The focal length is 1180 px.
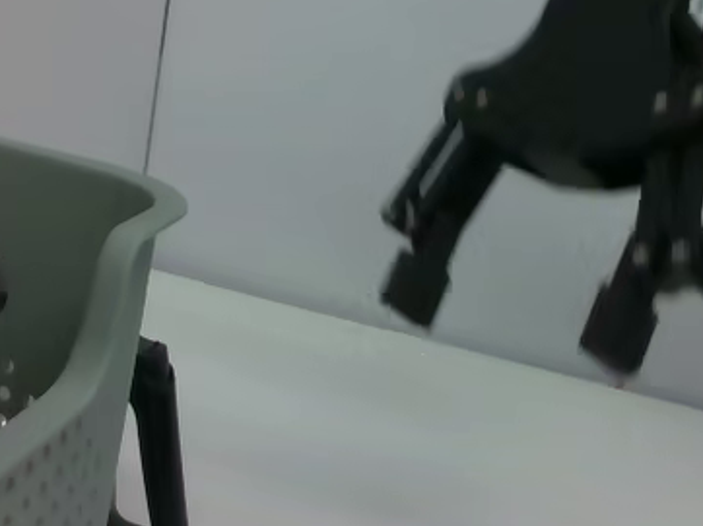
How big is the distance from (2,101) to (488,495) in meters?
0.501

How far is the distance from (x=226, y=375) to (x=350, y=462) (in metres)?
0.122

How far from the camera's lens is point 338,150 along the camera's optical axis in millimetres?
868

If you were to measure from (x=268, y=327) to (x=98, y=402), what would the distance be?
0.512 m

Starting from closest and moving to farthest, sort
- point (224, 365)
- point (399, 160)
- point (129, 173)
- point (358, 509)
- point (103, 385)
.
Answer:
point (103, 385) → point (129, 173) → point (358, 509) → point (224, 365) → point (399, 160)

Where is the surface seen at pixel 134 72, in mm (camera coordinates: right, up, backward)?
(-162, 142, -881)

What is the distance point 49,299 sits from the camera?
0.386 metres

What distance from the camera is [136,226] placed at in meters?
0.312

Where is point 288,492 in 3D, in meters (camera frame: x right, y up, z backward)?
(-0.032, -0.116, -0.595)

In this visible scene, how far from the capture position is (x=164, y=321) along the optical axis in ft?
2.638

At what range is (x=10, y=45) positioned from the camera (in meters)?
0.888

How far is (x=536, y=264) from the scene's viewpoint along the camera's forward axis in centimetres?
84.9

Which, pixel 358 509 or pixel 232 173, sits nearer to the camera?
pixel 358 509

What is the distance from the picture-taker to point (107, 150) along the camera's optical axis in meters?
0.902

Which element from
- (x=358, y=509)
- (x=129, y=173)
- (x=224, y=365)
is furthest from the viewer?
(x=224, y=365)

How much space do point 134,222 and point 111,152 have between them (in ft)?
1.983

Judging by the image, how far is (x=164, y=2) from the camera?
2.844 feet

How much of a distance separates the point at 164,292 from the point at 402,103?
0.222m

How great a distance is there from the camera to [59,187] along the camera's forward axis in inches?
14.80

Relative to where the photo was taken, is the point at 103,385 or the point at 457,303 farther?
the point at 457,303

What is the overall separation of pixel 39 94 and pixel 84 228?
55.6 centimetres

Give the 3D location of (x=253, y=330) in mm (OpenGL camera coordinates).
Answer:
(-68, -47, -815)

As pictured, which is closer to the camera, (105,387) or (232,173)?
(105,387)
